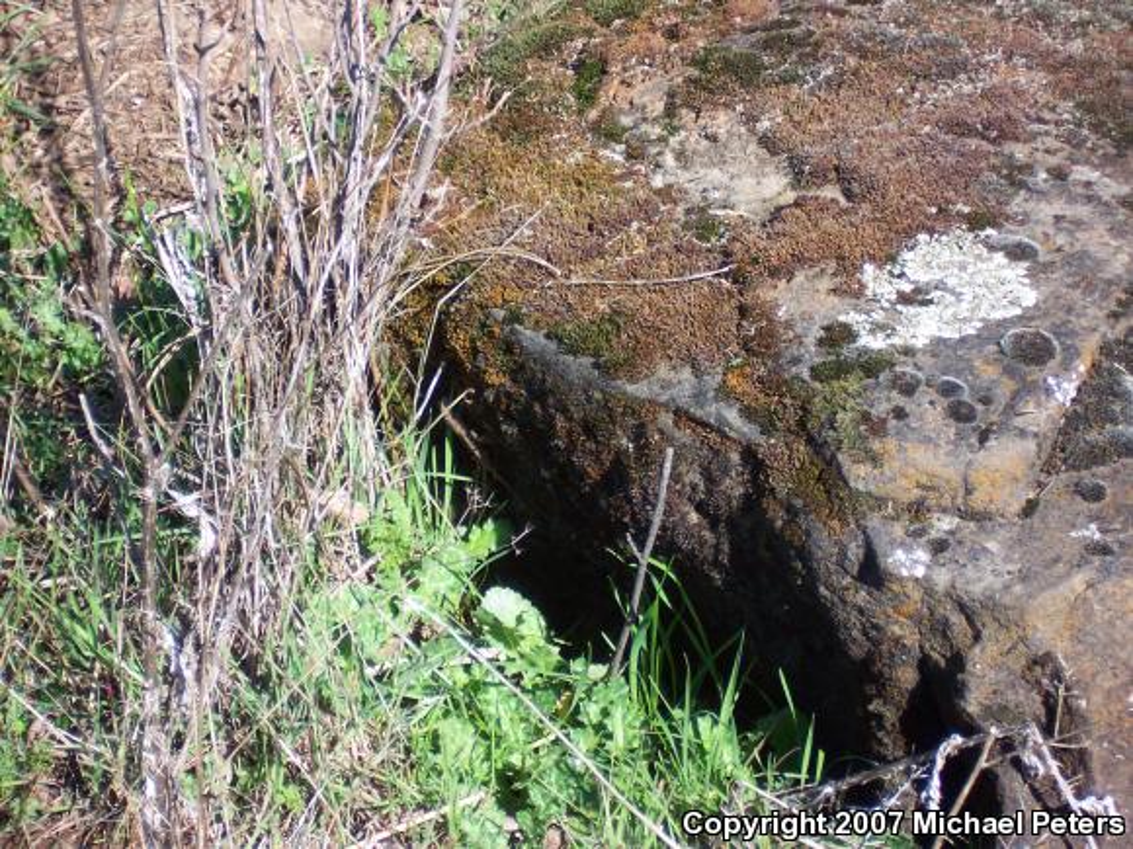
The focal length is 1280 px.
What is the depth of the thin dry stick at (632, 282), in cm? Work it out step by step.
Opposite edges: (545, 286), (731, 271)
Physical span ≈ 39.2 cm
Span in the image = √((731 − 545)² + (286 − 271)²) = 187 px
Depth = focal length × physical span ÷ span in the image = 1280 × 39.2 ÷ 187 = 268.3 cm
